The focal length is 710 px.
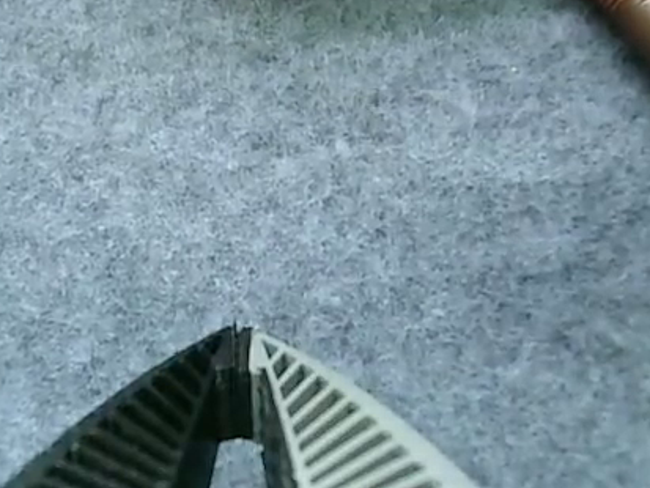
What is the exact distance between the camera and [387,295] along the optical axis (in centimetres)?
13.5

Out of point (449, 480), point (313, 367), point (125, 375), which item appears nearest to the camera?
point (449, 480)

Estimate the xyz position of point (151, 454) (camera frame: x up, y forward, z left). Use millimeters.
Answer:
(-28, 94, 23)

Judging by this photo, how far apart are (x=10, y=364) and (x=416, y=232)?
0.08 m

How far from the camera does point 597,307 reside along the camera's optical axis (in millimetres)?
134

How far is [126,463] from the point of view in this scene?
0.09 meters

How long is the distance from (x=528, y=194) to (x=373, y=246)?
3.0 centimetres

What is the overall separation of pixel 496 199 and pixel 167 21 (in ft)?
0.24

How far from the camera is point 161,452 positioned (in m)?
0.09

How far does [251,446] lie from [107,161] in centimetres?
6.2

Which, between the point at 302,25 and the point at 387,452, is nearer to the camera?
the point at 387,452

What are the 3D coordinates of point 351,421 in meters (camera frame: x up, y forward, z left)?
(-0.025, 0.102, -0.004)

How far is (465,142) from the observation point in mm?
137

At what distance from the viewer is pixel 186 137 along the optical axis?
139mm

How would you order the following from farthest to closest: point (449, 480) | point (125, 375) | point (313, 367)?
point (125, 375)
point (313, 367)
point (449, 480)

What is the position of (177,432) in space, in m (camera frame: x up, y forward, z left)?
(-0.027, 0.100, 0.021)

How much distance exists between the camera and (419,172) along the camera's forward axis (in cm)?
13.7

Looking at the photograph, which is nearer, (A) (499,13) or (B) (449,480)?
(B) (449,480)

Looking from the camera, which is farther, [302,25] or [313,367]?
[302,25]

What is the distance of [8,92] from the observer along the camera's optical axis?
142 millimetres

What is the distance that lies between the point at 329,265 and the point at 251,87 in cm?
3.8

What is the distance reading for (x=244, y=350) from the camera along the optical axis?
0.406 feet

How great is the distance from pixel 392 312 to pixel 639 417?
0.153ft
